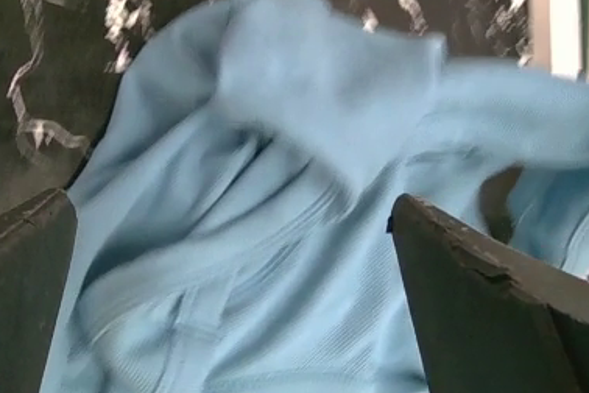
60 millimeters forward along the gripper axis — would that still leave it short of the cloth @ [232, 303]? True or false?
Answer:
false
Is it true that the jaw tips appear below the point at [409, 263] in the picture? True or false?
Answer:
false
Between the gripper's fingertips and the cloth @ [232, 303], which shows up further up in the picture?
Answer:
the gripper's fingertips
